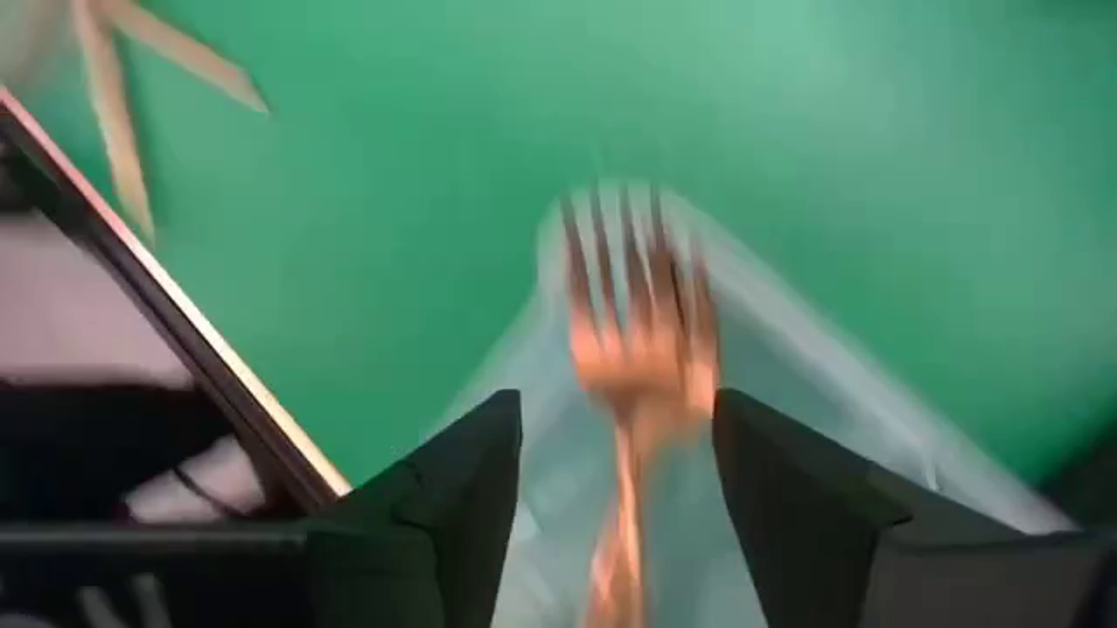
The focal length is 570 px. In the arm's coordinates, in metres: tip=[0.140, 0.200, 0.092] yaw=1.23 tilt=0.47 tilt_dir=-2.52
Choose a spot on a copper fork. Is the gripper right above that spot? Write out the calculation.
Copper fork: at (637, 341)
Spot straight below the gripper: (676, 368)
Gap right in the picture ≈ -0.012 m
Gap up in the picture ≈ 0.006 m
Picture right, in the arm's axes = (cos(yaw), sin(yaw)) = (cos(1.23), sin(1.23)) = (0.334, 0.942)
Picture up, in the arm's axes = (-sin(yaw), cos(yaw)) = (-0.942, 0.334)
Move = gap right · picture right + gap up · picture up = -0.012 · (0.334, 0.942) + 0.006 · (-0.942, 0.334) = (-0.010, -0.009) m
Target = tip + move = (0.140, 0.200) + (-0.010, -0.009) = (0.130, 0.191) m
Distance to move = √((-0.010)² + (-0.009)²) = 0.013 m
Lined up (within 0.02 m)? 0.013 < 0.02, so yes
